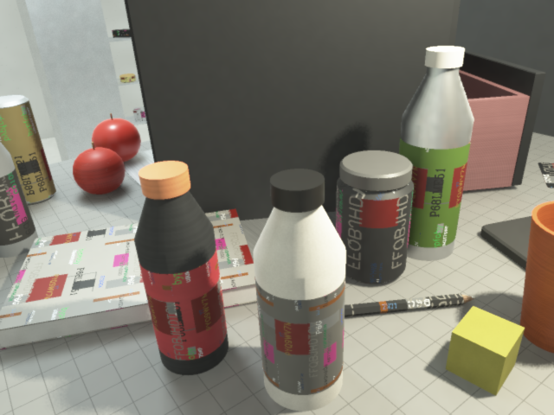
In three-dimensional space, how far apart are the block at (x=484, y=349) and the spot at pixel (x=54, y=169)? Report lengths in inches. A rough figure will do. Just the number. 26
Please compute the straight-line distance between the spot at pixel (x=203, y=168) and the book at (x=105, y=282). Report lengths in inches. A rough figure will do. Just the number. 6
What is the depth value of the book at (x=105, y=282)? Report lengths in inches. A rough figure will do. Just the number. 16
Please estimate how far the spot at pixel (x=18, y=196) lies from the bottle at (x=180, y=271). Report lengths in inches. A rough figure will do. Just the number. 11
